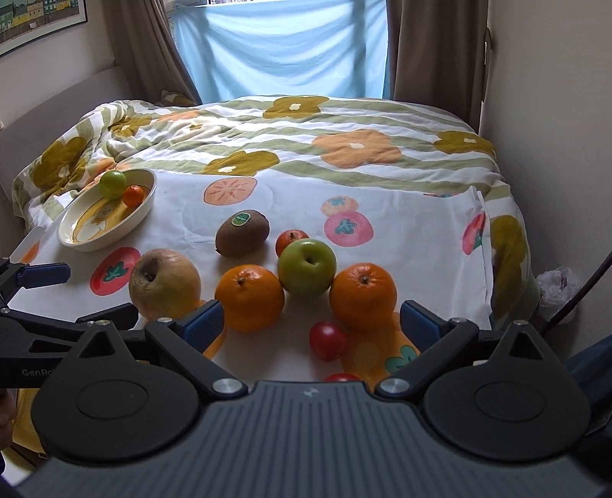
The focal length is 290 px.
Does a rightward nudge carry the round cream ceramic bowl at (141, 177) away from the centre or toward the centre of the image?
toward the centre
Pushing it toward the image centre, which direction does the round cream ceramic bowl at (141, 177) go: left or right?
right
